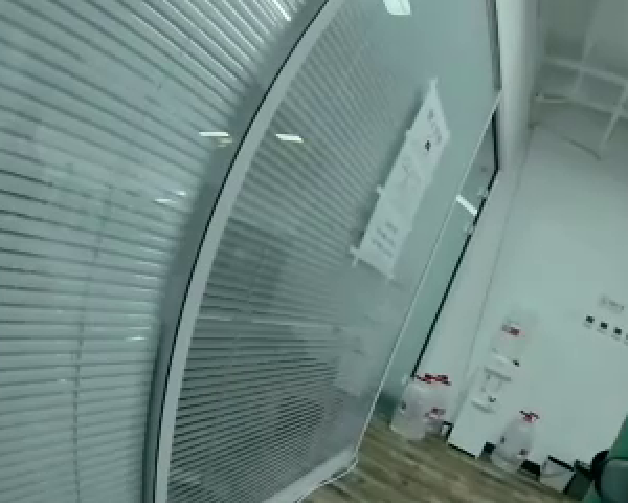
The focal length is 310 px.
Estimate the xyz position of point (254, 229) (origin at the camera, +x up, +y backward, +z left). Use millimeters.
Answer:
(48, -718, 126)

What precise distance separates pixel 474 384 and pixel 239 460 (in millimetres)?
1987

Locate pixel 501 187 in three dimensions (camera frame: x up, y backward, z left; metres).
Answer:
(0.654, -2.554, -1.579)

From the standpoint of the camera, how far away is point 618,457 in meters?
0.09

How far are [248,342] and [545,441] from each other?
256.9 cm

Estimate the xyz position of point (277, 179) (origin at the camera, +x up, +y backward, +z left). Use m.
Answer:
(0.154, -0.728, 0.080)

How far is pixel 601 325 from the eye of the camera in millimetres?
1847

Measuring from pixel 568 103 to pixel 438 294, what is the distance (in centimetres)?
230.7

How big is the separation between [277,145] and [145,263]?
1.115ft

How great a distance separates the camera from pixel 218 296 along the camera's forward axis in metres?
0.69

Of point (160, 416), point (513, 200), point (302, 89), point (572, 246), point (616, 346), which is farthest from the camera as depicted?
point (513, 200)

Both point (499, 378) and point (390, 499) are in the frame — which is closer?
point (390, 499)

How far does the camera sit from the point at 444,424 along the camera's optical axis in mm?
2252

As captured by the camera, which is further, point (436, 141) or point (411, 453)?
point (411, 453)

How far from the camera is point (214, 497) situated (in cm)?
76.9

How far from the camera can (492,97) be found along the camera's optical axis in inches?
63.61

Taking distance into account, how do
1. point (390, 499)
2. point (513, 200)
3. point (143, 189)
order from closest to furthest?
point (143, 189), point (390, 499), point (513, 200)

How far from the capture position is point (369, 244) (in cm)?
110.2

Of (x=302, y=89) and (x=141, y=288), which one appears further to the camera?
(x=302, y=89)

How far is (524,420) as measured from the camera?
6.022 feet

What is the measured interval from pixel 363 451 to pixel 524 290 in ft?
6.19

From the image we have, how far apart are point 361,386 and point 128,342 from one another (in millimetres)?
1134

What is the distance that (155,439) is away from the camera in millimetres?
587
